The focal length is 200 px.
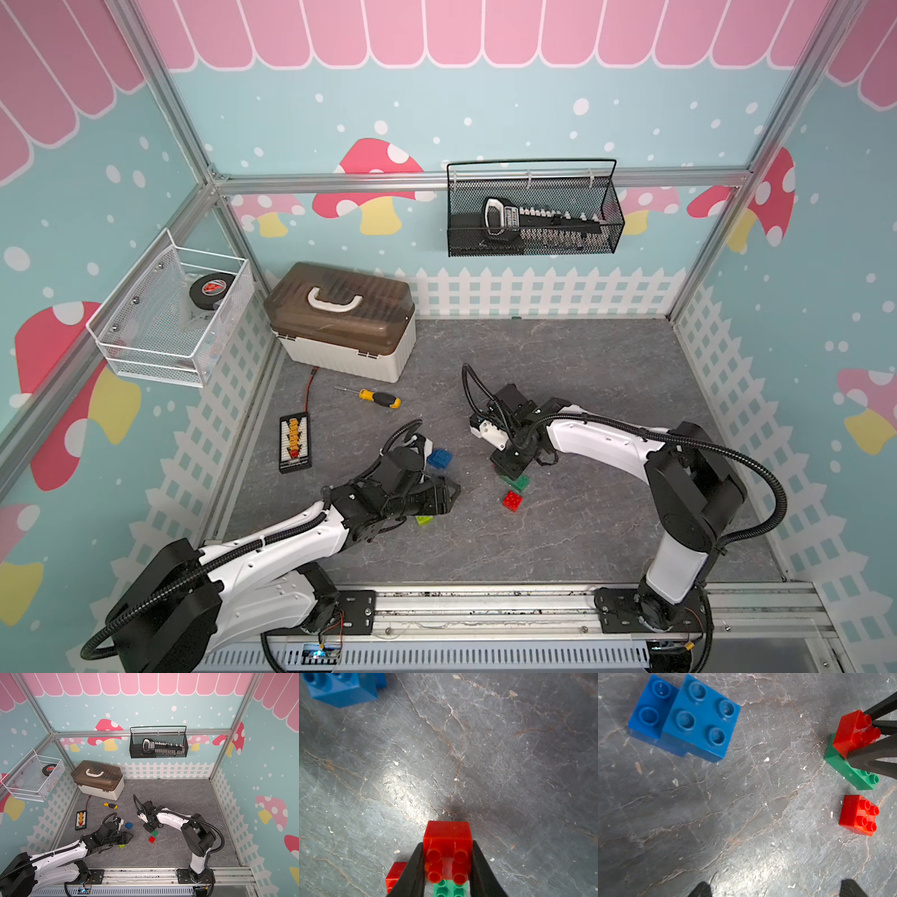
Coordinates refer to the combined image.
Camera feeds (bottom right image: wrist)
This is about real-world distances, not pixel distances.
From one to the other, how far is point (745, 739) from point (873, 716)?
0.111 metres

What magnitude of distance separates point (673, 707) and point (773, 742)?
0.091 metres

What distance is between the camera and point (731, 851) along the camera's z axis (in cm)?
15.0

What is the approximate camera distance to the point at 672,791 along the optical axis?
13.7 cm

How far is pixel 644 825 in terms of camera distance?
0.129m

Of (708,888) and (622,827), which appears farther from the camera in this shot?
(622,827)

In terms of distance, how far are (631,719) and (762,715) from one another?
9.5 centimetres

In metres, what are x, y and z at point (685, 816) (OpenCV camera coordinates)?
(-0.039, 0.019, 0.139)

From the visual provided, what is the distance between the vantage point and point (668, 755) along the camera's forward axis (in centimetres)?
13.7

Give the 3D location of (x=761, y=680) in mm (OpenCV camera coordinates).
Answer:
(13, -84, 170)

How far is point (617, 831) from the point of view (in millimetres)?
124

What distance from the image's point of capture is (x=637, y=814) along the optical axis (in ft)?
0.421

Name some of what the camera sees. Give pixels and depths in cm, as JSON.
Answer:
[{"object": "dark-green brick", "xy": [857, 781], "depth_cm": 19.7}]

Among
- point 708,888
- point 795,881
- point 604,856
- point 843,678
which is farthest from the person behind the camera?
point 843,678

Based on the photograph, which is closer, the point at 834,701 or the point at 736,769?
the point at 736,769

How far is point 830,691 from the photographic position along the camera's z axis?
20.6cm

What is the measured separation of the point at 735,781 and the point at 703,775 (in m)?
0.024

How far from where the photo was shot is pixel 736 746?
0.157 m
